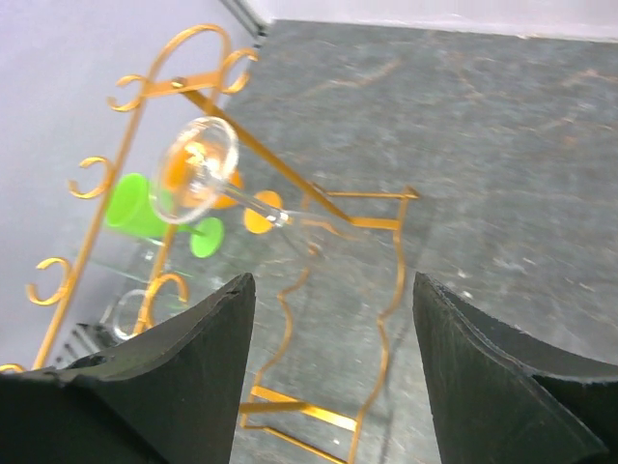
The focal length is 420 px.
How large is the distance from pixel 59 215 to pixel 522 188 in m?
0.77

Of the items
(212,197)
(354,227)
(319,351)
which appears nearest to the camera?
(212,197)

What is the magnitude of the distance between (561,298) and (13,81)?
820 mm

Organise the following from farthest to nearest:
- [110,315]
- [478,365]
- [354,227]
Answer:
[110,315] → [354,227] → [478,365]

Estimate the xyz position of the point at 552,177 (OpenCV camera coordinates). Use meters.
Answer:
(0.281, -0.063, 0.460)

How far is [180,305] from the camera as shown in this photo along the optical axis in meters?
0.73

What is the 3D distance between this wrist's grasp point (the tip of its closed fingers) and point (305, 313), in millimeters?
442

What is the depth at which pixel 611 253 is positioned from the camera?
403 millimetres

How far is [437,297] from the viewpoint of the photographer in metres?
0.11

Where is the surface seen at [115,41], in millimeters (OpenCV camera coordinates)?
(-337, -334, 749)

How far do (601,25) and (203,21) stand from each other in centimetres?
69.3

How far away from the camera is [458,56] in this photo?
23.19 inches

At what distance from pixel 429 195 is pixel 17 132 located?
2.148 ft

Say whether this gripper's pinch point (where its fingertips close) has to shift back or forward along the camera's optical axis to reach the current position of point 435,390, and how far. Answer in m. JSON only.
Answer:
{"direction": "back", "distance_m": 0.037}

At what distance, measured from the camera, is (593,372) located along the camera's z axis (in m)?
0.06

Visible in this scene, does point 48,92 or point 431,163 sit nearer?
point 431,163

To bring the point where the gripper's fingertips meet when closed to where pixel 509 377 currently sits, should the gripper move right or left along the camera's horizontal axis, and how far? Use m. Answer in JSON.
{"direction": "right", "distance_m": 0.023}

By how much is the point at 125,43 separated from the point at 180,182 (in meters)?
0.64

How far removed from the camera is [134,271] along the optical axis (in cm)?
83.1

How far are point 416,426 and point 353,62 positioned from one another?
1.843ft

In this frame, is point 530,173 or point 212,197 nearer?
point 212,197

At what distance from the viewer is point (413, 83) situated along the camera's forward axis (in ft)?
2.02

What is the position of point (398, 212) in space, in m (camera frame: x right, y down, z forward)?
(0.121, -0.027, 0.555)

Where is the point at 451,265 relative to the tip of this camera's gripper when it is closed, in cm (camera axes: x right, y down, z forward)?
(16.3, 2.2, 34.1)

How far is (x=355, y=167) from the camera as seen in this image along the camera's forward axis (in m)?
0.62

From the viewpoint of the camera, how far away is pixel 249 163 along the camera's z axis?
75.4 cm

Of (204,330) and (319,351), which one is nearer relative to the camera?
(204,330)
